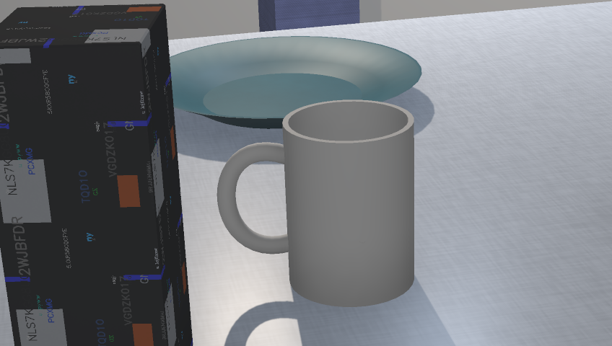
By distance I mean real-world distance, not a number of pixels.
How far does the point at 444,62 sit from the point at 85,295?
0.590 metres

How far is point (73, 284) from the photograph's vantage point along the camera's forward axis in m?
0.492

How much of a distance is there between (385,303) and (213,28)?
327.6 centimetres

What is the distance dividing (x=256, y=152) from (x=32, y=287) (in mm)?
158

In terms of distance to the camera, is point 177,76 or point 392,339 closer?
point 392,339

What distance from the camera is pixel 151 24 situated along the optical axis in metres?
0.480

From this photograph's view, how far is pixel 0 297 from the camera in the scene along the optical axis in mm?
634

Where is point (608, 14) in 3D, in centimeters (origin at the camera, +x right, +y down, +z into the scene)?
(30.1, -15.8, 115.6)

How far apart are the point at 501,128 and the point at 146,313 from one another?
42.9 centimetres

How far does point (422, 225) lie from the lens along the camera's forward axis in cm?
70.3

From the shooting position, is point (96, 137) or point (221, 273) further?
point (221, 273)

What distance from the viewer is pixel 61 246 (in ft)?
1.593

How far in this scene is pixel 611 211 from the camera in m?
0.712

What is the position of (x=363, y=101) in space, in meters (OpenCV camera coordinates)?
(0.031, -0.039, 0.636)

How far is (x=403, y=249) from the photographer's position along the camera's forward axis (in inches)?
24.07

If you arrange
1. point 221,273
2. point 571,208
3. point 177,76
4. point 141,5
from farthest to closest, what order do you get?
1. point 177,76
2. point 571,208
3. point 221,273
4. point 141,5

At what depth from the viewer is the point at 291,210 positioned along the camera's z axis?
611mm

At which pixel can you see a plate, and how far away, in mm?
(285, 76), 984 mm
